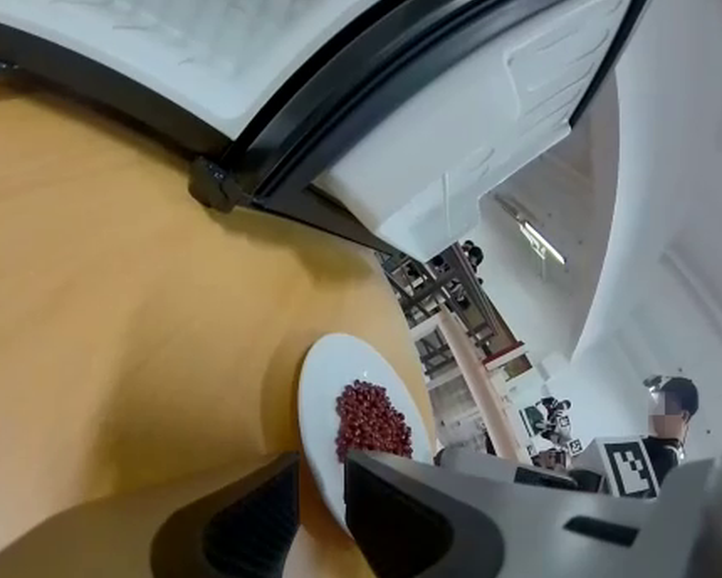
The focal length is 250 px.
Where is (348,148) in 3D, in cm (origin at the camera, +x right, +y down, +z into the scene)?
(-0.6, -8.9, 15.4)

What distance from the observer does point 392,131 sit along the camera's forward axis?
149 millimetres

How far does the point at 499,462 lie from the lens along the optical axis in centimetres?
14.5

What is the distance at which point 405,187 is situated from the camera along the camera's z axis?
0.16 meters

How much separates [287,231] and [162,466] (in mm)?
226

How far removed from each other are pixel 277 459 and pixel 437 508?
0.202 feet

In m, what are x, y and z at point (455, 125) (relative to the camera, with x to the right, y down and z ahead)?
(0.058, -0.098, 0.141)

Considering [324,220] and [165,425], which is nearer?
[165,425]

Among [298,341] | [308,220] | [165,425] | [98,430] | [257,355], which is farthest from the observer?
[308,220]

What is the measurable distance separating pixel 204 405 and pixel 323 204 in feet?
0.52

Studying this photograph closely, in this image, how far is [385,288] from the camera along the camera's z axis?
439 millimetres

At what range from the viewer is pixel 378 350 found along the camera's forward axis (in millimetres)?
267

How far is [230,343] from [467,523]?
124mm

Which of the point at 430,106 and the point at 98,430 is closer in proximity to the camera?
the point at 98,430

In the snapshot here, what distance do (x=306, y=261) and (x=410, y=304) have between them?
139.0 centimetres

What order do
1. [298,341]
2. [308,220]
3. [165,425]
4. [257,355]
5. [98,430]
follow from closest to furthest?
[98,430] → [165,425] → [257,355] → [298,341] → [308,220]

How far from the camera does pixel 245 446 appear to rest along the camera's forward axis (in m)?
0.09

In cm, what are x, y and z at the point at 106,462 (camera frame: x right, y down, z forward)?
(-8.0, 5.3, 4.4)

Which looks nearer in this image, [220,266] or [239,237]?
[220,266]

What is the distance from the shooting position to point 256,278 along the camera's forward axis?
0.547 ft

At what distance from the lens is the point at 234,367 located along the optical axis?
0.11m

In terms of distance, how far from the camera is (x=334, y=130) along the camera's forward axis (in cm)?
13.5

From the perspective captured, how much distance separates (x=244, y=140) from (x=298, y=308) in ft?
0.41
